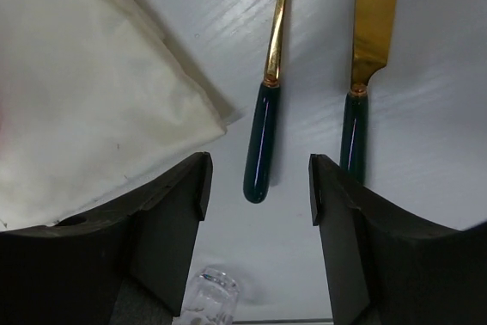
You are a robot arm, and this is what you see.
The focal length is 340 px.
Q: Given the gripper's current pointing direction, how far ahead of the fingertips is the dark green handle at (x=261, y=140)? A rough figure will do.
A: 1 inch
